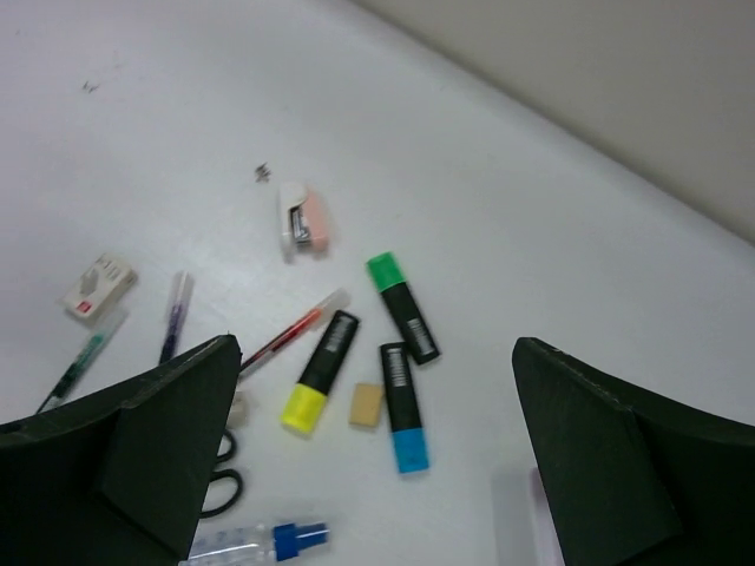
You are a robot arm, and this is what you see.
(1) Is the blue highlighter seen at (409, 447) within a radius of 0.5 m around the gripper fingertips? Answer in JSON.
Solution: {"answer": true}
(2) how far forward along the approach axis is the yellow highlighter seen at (302, 412) relative to the finger tips
Use meters. No need to be exact. Answer in JSON.
Solution: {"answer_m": 0.08}
(3) How far does the camera sit from the red pen? Use meters. No need to be exact. Answer in JSON.
Solution: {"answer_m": 0.42}
(4) How far apart are the fingertips and the eraser seen at (368, 395)? Use meters. No need to be exact. Answer in JSON.
Solution: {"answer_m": 0.24}
(5) By how much, and which way, is the red pen off to the side of the gripper? Use meters. No need to be exact. Answer in JSON. Count right as positive.
Solution: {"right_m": -0.03}
(6) Which way to the yellow highlighter seen at (302, 412) from the tool tip, left or right? Answer in JSON.
Solution: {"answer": "left"}
